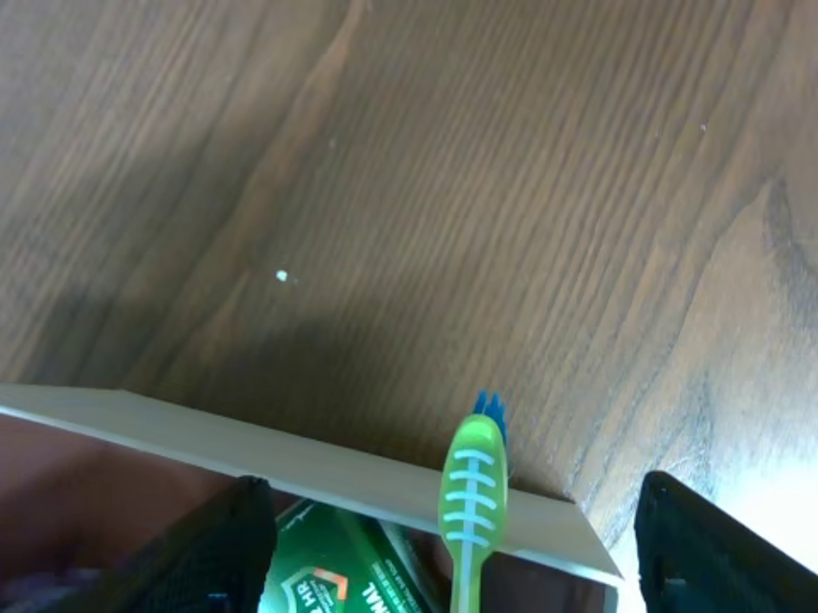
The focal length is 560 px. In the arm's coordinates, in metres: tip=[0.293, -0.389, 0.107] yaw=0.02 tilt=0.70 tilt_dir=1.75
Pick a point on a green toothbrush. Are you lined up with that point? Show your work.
Green toothbrush: at (476, 465)
Where the gripper would land if it went straight down: (439, 500)
Error right in the picture: about 0.007 m
Error up in the picture: about 0.006 m
Picture right, in the arm's axes = (cos(yaw), sin(yaw)) = (cos(0.02), sin(0.02)) = (1.000, 0.020)
Picture up, in the arm's axes = (-sin(yaw), cos(yaw)) = (-0.020, 1.000)
Move = error right * picture right + error up * picture up = 0.007 * (1.000, 0.020) + 0.006 * (-0.020, 1.000) = (0.007, 0.006) m
New position = tip + move = (0.293, -0.389) + (0.007, 0.006) = (0.300, -0.383) m
Distance to move = sqrt(0.007^2 + 0.006^2) = 0.009 m
Lined up (within 0.02 m)? 0.009 < 0.02, so yes
